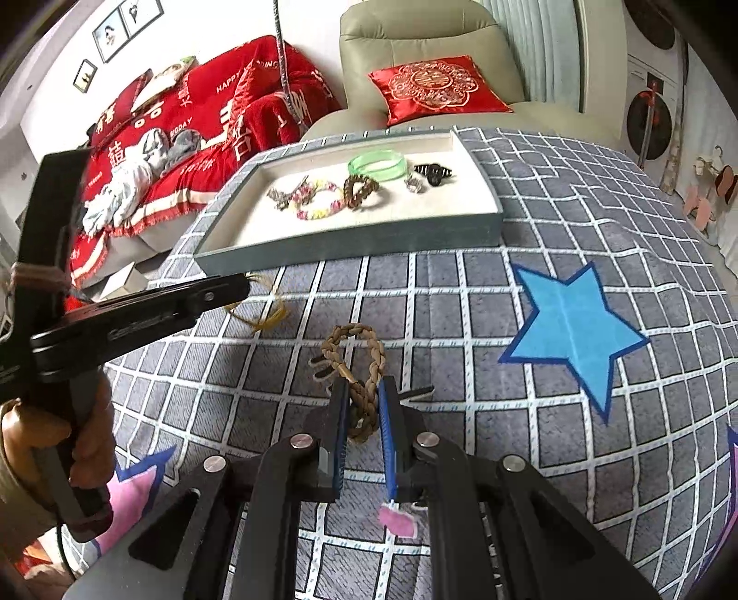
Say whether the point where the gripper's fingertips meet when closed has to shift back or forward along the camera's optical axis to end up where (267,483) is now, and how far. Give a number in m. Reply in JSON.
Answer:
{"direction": "back", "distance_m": 0.073}

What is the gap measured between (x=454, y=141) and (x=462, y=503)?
38.7cm

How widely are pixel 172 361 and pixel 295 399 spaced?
14.1cm

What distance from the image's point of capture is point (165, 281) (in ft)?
0.985

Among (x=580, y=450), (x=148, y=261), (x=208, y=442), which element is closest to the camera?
(x=580, y=450)

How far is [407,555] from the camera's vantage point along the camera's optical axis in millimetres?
107

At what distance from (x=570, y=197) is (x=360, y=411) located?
0.311 metres

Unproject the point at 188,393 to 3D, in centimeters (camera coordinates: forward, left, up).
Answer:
(19.6, 14.2, -6.4)

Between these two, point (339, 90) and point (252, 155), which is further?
point (339, 90)

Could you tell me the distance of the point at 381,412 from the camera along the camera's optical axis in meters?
0.095

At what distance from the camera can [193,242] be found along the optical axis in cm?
33.6

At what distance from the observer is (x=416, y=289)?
0.677 feet

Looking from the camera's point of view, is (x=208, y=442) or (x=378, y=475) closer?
(x=378, y=475)

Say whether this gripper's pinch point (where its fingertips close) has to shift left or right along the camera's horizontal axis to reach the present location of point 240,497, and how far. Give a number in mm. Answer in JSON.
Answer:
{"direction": "left", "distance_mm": 33}

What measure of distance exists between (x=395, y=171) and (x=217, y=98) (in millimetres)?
1535

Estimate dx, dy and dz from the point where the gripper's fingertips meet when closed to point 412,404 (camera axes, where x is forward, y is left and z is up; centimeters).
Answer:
(3.0, -2.9, -1.5)

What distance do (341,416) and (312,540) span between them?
0.332ft

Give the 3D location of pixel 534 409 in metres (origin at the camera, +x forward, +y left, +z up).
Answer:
(0.138, -0.102, -0.055)

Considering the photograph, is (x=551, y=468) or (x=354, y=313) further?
(x=354, y=313)

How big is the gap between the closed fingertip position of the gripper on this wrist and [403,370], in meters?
0.050

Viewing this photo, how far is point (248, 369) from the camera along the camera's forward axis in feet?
0.648

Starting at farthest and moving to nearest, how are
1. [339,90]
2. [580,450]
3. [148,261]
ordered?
[148,261] > [339,90] > [580,450]

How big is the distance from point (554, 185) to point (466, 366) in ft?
0.846

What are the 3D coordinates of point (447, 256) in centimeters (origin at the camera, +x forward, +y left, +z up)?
(22.0, -7.0, 4.8)

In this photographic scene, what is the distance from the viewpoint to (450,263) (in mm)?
215

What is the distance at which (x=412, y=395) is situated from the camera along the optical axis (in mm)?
161

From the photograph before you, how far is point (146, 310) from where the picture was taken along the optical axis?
0.094 m
